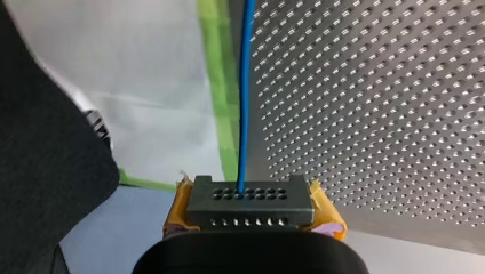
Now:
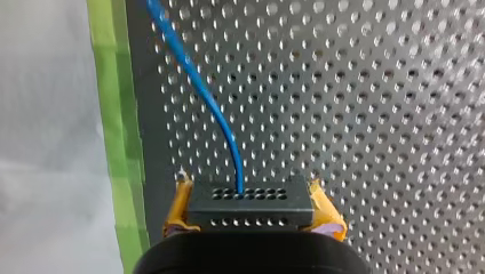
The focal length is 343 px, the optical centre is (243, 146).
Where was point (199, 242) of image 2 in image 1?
on the gripper
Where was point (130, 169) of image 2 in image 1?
[230, 111]
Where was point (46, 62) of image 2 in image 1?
[162, 29]
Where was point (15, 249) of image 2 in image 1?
[143, 158]
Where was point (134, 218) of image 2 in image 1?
[232, 144]
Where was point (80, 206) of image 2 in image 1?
[191, 133]
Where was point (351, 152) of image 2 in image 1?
[411, 106]
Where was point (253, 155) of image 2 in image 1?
[328, 105]
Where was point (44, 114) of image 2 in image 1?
[162, 68]
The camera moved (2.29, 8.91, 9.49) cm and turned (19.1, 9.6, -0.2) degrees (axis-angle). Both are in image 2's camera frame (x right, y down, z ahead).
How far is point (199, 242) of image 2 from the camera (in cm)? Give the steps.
Match in image 1: it moves with the camera, so can't triangulate
Estimated depth ≈ 8.2 cm
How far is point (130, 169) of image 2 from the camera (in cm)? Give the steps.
Match in image 1: (230, 111)
Lens distortion: small
Corrected for the turn = (230, 111) rotated by (-19.1, -9.6, 0.2) degrees = (170, 228)
Parallax in y = 228 - 169 = 59 px
Pixels from centre = 228 - 146 = 82 px
Depth = (focal length × move down - pixels from centre × move ahead) / parallax = (343 × 8.91 - 82 × 9.49) / 59 = (3056.13 - 778.18) / 59 = 2277.95 / 59 = 38.6 cm
